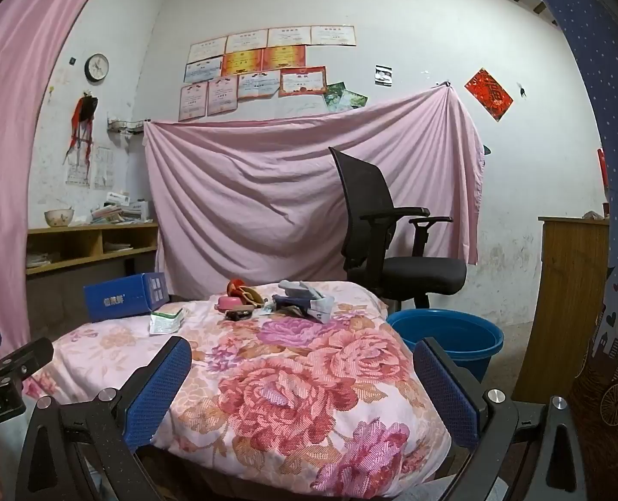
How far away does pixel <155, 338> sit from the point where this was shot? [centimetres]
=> Around 34.4 cm.
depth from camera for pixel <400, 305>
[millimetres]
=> 1081 mm from the camera.
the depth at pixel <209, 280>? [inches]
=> It's about 53.5 in away.
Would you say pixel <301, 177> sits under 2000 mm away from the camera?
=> yep
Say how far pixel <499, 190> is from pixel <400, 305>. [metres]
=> Approximately 1.055 m.
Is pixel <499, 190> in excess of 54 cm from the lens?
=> yep
